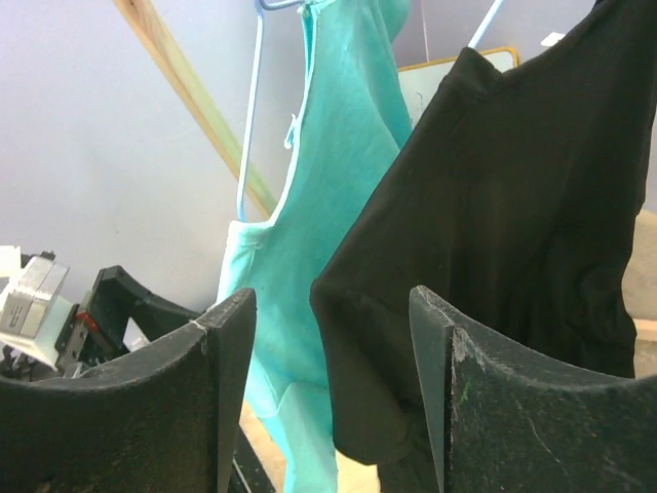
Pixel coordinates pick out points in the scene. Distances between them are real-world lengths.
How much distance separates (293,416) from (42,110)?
50.1cm

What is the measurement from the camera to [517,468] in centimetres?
6.8

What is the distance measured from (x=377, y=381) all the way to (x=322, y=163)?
19.1cm

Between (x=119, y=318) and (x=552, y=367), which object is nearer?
(x=552, y=367)

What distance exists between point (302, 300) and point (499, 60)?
562 millimetres

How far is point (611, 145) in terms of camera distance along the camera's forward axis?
39.4 cm

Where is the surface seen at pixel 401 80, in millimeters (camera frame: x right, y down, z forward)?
(117, -302, 707)

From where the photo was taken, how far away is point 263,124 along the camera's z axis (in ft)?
2.263

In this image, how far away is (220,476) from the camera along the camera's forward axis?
4.09 inches

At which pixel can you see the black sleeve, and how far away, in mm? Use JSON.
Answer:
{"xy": [376, 341], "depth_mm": 266}

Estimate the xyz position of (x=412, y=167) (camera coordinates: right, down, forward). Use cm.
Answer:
(4.5, -4.9, 23.7)

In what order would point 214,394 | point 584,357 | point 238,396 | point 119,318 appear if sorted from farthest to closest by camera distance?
point 584,357 → point 119,318 → point 238,396 → point 214,394

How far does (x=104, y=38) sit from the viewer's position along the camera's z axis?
51.0 cm

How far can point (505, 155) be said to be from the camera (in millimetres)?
301

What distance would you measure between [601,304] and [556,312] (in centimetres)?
5.4

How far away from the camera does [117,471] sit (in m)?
0.061

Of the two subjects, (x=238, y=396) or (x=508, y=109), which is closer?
(x=238, y=396)

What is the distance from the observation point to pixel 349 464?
549 mm
